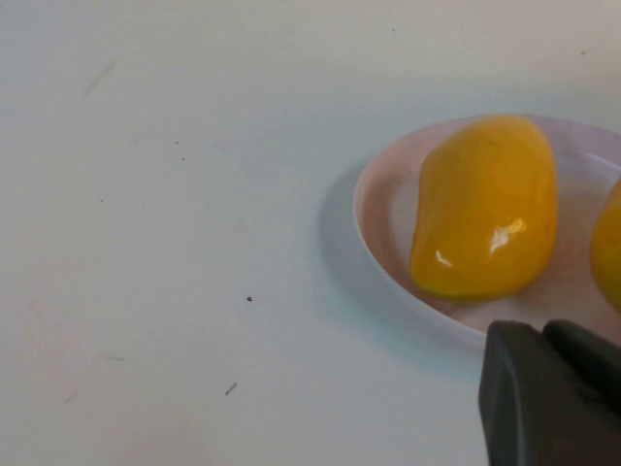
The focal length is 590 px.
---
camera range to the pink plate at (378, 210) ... 32 centimeters
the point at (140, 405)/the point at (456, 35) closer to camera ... the point at (140, 405)
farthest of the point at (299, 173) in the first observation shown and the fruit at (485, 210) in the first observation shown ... the point at (299, 173) in the first observation shown
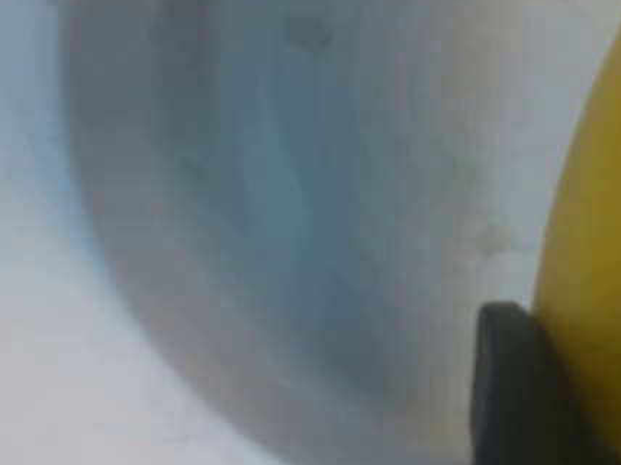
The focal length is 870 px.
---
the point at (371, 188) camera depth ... 20 centimeters
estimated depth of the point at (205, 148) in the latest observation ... 20 centimeters
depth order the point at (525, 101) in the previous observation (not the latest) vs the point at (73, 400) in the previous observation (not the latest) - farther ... the point at (525, 101) in the previous observation (not the latest)
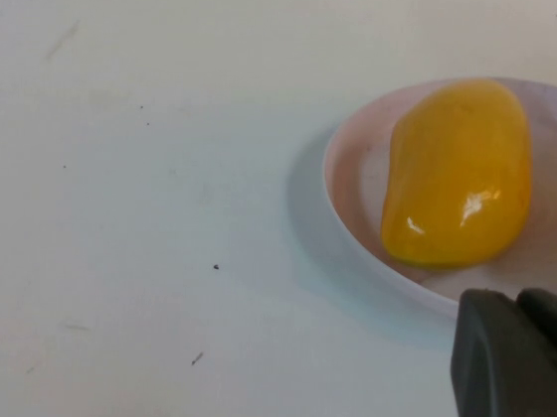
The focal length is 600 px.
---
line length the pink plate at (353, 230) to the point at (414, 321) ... 6 centimeters
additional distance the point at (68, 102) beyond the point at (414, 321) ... 13 centimeters
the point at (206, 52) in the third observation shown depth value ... 44 centimeters
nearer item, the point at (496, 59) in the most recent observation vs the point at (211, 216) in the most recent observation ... the point at (211, 216) in the most recent observation
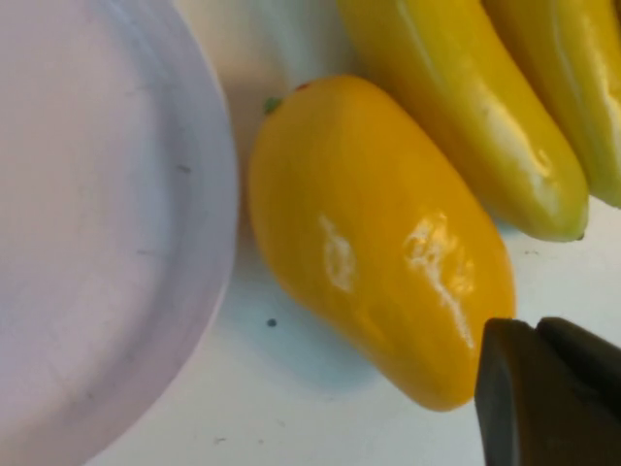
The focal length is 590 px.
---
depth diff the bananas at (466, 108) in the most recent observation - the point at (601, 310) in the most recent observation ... -8 centimeters
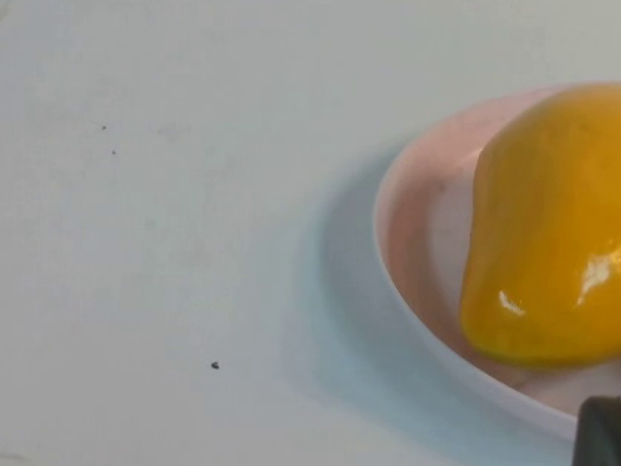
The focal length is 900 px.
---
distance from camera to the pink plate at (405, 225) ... 33 centimeters
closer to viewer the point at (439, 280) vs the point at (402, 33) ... the point at (439, 280)
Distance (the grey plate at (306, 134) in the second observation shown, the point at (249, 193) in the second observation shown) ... 2 centimeters
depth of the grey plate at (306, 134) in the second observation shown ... 20 centimeters
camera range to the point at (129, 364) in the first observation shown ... 26 centimeters
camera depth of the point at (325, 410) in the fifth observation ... 27 centimeters
